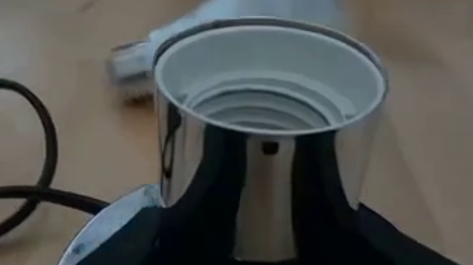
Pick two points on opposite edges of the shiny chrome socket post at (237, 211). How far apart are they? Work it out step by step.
Real span ≈ 3.4 cm
Edges: (162, 215), (355, 206)
Apparent span = sqrt((355 - 162)^2 + (215 - 206)^2) = 193 px
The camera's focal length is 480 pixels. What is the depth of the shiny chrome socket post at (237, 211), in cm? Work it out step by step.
Depth = focal length * real span / apparent span = 480 * 3.4 / 193 = 8.5 cm
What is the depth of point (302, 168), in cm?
7.4
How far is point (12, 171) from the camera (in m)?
0.179
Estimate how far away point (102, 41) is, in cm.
27.7
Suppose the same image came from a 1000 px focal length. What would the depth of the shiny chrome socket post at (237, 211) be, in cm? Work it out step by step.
Depth = focal length * real span / apparent span = 1000 * 3.4 / 193 = 17.6 cm
